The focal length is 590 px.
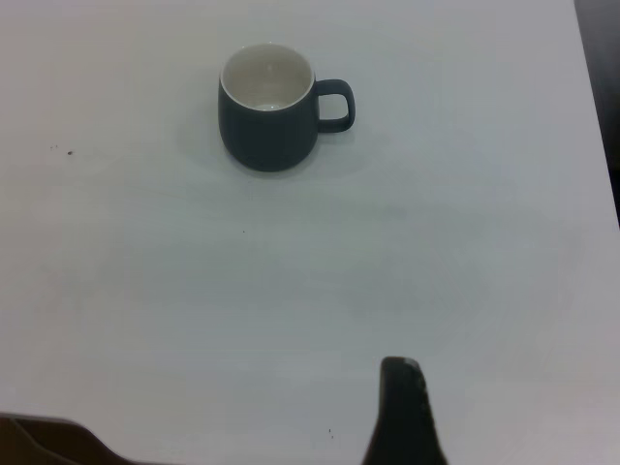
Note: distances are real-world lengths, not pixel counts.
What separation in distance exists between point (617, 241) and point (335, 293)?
0.835ft

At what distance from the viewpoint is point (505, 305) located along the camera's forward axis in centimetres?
49.4

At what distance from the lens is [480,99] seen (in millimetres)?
603

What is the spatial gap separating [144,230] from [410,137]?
0.27m

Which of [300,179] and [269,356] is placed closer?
[269,356]

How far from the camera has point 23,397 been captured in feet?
1.49

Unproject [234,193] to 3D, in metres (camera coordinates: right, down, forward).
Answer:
(-0.065, -0.041, 0.546)

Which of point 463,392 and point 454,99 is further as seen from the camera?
point 454,99

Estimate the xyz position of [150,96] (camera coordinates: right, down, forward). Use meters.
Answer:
(-0.156, -0.143, 0.601)

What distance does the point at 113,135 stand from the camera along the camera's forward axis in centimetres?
57.7

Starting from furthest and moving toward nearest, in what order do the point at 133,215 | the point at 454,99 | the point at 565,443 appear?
the point at 454,99
the point at 133,215
the point at 565,443

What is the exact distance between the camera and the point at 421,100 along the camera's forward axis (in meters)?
0.60

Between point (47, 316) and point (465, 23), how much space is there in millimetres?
519

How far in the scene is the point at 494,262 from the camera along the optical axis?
513 millimetres

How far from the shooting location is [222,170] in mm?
559

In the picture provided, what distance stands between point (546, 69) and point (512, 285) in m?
0.26

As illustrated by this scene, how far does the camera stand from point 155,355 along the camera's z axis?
1.548 feet

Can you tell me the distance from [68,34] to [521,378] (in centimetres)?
56.6

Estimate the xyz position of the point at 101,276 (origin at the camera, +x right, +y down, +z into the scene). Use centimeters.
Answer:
(-17.3, 3.3, 50.5)

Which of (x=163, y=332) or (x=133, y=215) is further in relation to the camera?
(x=133, y=215)

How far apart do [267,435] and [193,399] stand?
2.51 inches

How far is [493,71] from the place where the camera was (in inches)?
24.47

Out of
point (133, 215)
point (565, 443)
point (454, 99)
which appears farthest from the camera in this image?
point (454, 99)
